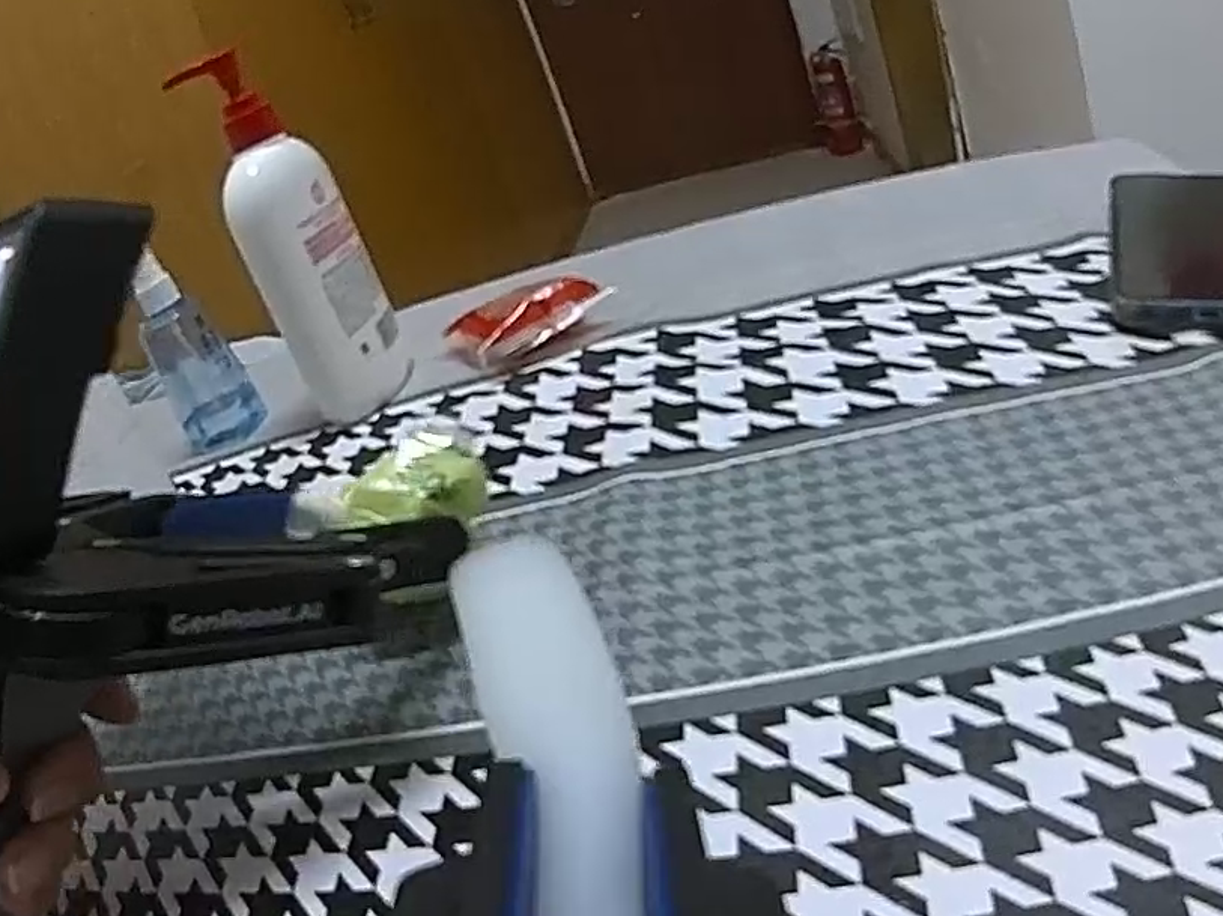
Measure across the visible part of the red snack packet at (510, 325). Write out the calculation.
Actual size ~ 7.4 cm
Endpoints: (461, 353), (590, 280)
Apparent size = sqrt((590 - 461)**2 + (353 - 280)**2) = 148 px
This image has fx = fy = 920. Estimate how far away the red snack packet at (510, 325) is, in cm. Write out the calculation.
Depth = focal length * actual size / apparent size = 920 * 7.4 / 148 = 46.0 cm
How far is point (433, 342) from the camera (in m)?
0.514
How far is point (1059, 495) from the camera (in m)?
0.234
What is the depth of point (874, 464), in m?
0.276
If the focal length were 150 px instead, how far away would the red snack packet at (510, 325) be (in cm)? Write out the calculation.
Depth = focal length * actual size / apparent size = 150 * 7.4 / 148 = 7.5 cm
